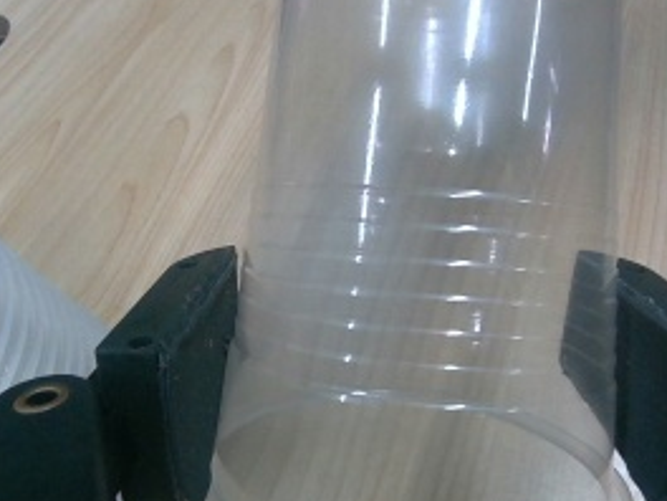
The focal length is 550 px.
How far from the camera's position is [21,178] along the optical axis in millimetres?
259

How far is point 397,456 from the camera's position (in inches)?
6.31

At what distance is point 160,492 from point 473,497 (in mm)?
105

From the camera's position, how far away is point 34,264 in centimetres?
22.9

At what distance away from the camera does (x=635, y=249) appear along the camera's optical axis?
0.596ft

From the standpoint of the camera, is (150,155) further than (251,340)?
Yes

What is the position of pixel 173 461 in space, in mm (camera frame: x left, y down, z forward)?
(22, 29, 74)

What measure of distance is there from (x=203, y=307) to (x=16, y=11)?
0.34m

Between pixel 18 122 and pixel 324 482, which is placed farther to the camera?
pixel 18 122

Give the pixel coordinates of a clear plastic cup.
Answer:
(425, 221)

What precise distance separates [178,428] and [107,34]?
11.57 inches

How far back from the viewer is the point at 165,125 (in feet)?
0.85

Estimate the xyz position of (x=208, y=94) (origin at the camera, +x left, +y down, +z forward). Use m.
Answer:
(0.059, -0.074, 0.266)

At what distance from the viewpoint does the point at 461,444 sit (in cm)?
15.9

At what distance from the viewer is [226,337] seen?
95mm

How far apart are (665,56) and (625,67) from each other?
17mm

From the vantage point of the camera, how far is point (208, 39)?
0.29 metres

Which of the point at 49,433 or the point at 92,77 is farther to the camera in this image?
the point at 92,77
